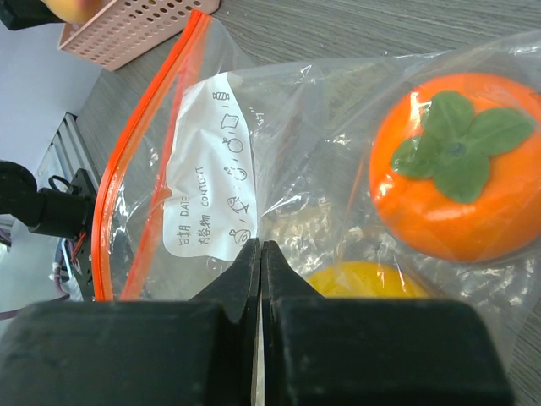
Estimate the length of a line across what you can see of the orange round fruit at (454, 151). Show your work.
Actual span ~ 9.4 cm
Edge pixels: (454, 74), (454, 260)
Span in the image = 260 - 74 = 186 px
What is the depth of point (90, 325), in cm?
3.3
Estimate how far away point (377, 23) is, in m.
0.247
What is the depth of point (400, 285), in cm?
17.3
